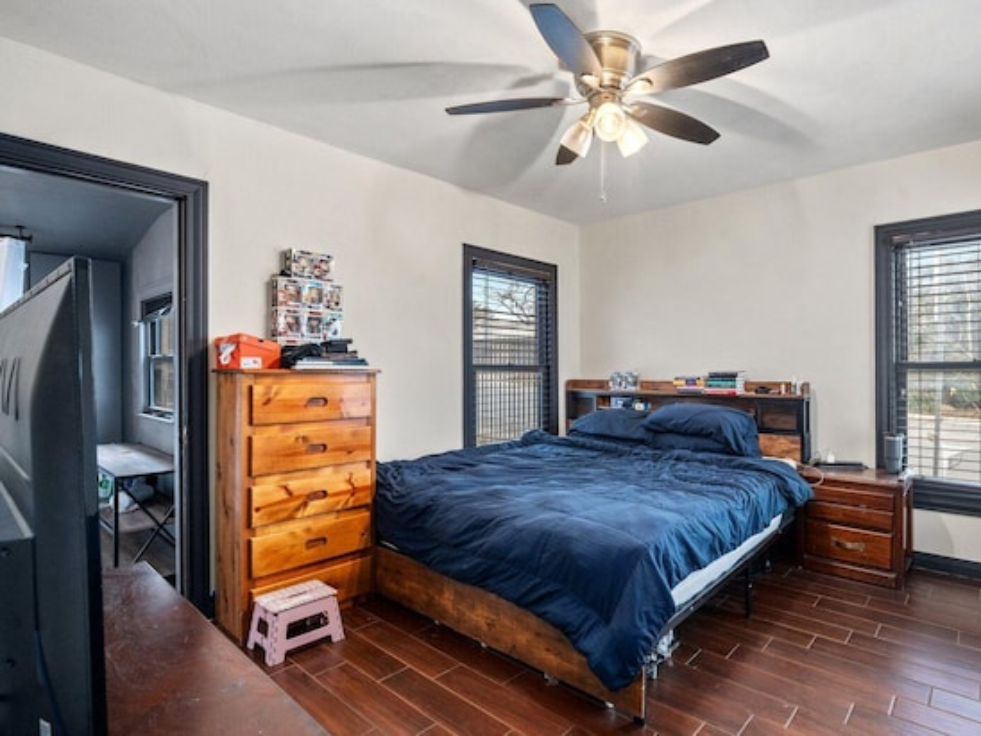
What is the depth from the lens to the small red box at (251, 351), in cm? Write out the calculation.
Edge pixels: (214, 351), (281, 351)
True span across the view ≈ 33.0 cm
Span in pixels = 281 − 214 = 67 px
Focal length ≈ 570 px
Depth = focal length × true span / span in pixels = 570 × 33.0 / 67 = 280.7 cm
